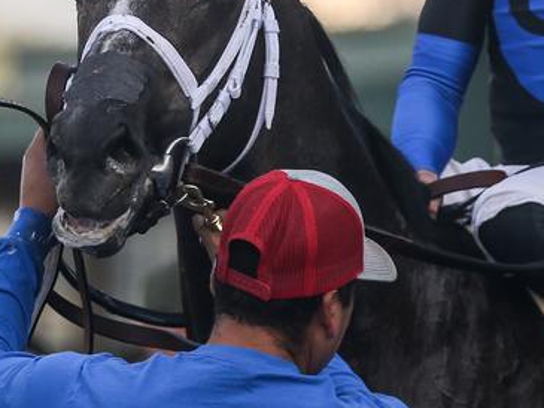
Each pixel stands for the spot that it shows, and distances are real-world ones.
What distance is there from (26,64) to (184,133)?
71112mm

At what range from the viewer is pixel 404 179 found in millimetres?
8723

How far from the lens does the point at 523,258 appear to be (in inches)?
345

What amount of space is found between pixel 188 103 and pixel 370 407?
1128 millimetres

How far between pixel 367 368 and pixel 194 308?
1.11 feet

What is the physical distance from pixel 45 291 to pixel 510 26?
1.93 meters

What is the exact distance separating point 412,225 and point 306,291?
2372mm

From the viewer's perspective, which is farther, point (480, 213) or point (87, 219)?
point (480, 213)

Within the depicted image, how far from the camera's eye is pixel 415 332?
844 centimetres

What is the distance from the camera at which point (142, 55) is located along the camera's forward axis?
743 cm

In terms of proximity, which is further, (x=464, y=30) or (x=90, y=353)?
(x=464, y=30)

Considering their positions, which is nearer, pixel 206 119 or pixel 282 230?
pixel 282 230

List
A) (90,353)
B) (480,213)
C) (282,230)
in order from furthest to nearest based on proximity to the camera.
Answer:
1. (480,213)
2. (90,353)
3. (282,230)

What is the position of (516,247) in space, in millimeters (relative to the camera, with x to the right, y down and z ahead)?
(471, 85, 8758)

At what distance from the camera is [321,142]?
842cm

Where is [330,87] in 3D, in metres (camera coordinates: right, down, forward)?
(0.11, -0.22, 8.53)

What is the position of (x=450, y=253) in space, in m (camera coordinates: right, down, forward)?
(0.33, 0.09, 8.51)

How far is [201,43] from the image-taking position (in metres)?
7.73

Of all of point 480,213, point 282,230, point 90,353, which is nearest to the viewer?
point 282,230

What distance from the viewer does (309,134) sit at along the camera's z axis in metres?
8.38

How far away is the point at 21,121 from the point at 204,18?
4698 centimetres

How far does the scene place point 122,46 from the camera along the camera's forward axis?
7410mm

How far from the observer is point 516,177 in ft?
29.4
